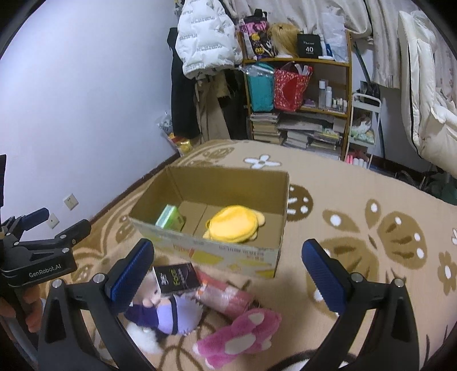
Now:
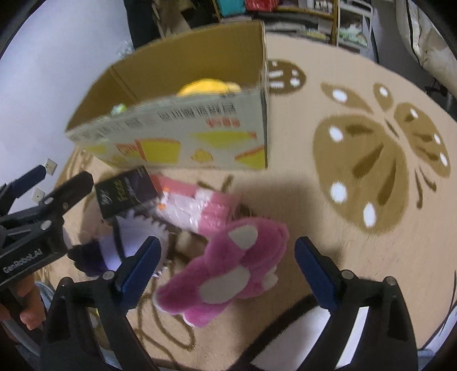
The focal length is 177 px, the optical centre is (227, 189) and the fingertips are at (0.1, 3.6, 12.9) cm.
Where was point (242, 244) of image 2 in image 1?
[255, 322]
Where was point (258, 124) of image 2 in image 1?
[273, 261]
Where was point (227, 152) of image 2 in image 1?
[251, 268]
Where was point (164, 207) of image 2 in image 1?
[202, 293]
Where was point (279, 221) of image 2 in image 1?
[277, 311]
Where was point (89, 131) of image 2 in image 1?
[158, 231]
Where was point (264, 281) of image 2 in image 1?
[262, 344]
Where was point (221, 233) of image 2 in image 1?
[244, 315]
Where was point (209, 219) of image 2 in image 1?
[233, 306]
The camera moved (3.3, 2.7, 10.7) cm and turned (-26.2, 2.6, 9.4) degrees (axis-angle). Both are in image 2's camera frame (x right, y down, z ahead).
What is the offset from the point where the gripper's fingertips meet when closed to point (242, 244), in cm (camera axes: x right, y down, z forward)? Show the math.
In image 1: (255, 322)
Lens distortion: too large to triangulate
Estimated depth ~ 11.1 cm
Right of the camera ~ 1.0 cm
Down from the camera ~ 3.6 cm
Offset = (right, down, depth) - fingertips = (1.0, 3.6, 11.1) - (0.1, 3.6, 12.9) = (0.9, 0.0, -1.8) cm
Between the fingers? yes
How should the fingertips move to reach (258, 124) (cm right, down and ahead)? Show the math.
In image 1: (273, 261)
Lens distortion: too large to triangulate
Estimated depth ~ 11.7 cm
Right of the camera ~ 2.1 cm
Down from the camera ~ -4.5 cm
Offset = (right, down, depth) - fingertips = (2.1, -4.5, 11.7) - (0.1, 3.6, 12.9) = (2.0, -8.1, -1.2) cm
Between the fingers? no
